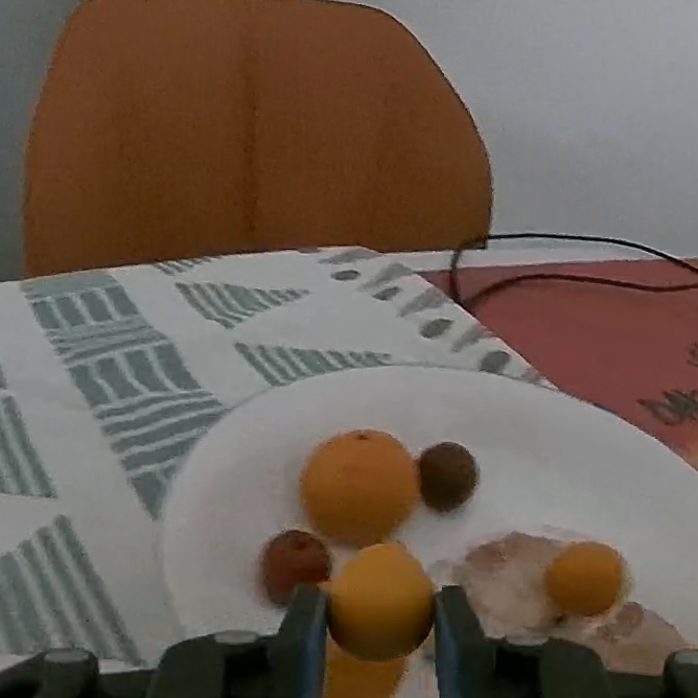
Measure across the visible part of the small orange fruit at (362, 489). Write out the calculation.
Physical span: about 4.1 cm
Opposite edges: (301, 489), (418, 489)
Apparent span = 418 - 301 = 117 px
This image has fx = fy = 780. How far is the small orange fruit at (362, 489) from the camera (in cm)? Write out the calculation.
Distance from the camera = focal length * physical span / apparent span = 780 * 4.1 / 117 = 27.3 cm
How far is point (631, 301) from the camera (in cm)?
55.1
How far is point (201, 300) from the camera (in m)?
0.428
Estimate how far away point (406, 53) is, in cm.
74.5
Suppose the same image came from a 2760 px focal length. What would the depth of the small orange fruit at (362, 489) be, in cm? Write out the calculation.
Distance from the camera = focal length * physical span / apparent span = 2760 * 4.1 / 117 = 96.7 cm
